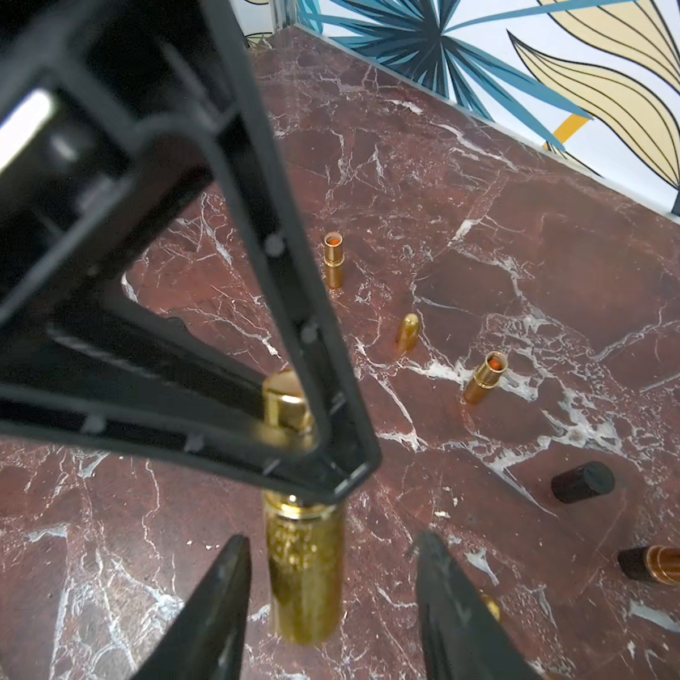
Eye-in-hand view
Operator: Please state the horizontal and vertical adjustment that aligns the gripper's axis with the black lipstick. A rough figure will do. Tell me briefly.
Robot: Correction is 21 centimeters right and 13 centimeters down.
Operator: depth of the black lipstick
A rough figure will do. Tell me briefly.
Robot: About 23 centimeters from the camera.
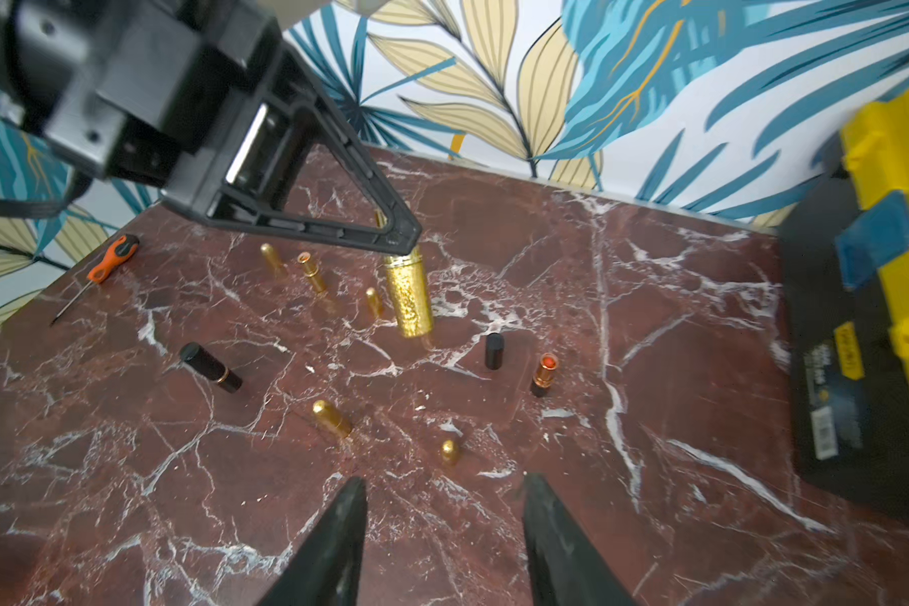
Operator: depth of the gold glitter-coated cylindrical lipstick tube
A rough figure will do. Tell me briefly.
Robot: About 16 centimeters from the camera.
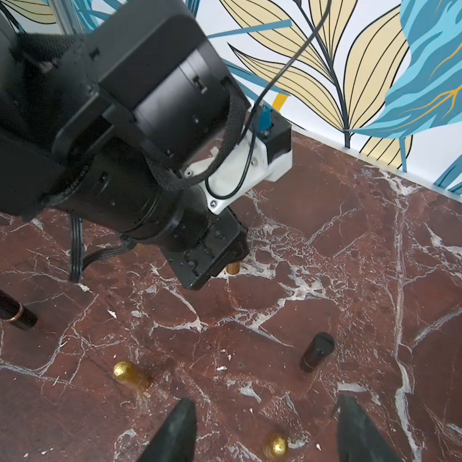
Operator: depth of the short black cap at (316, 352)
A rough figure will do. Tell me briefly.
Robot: About 29 centimeters from the camera.
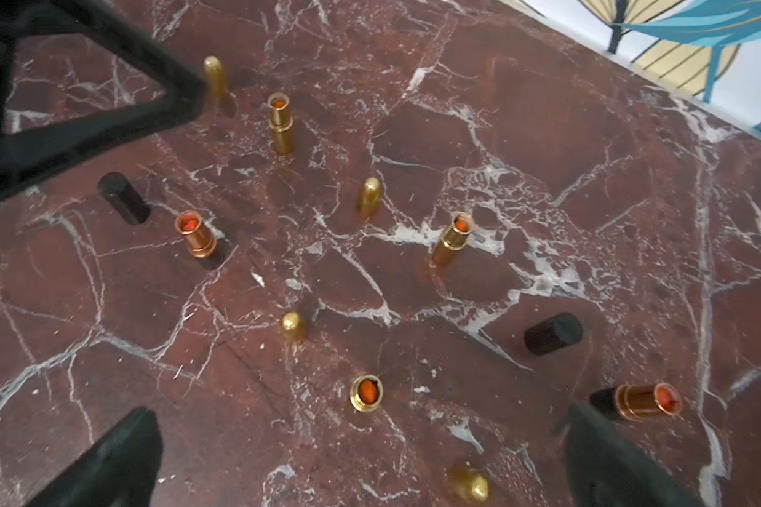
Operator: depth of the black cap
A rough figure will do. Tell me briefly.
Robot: About 31 centimeters from the camera.
